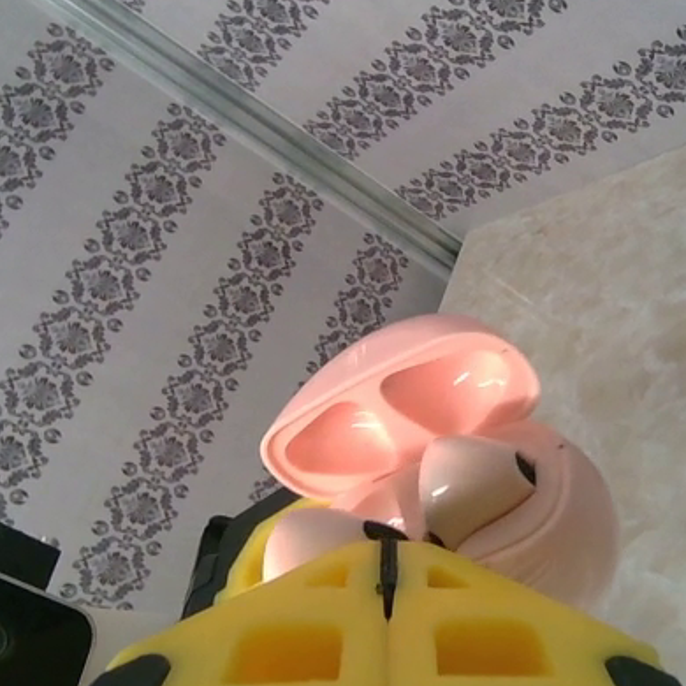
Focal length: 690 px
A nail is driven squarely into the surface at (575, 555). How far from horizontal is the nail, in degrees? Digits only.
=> 1
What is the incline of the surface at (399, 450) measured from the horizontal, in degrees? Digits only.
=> 70
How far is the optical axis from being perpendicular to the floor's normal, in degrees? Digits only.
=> 21
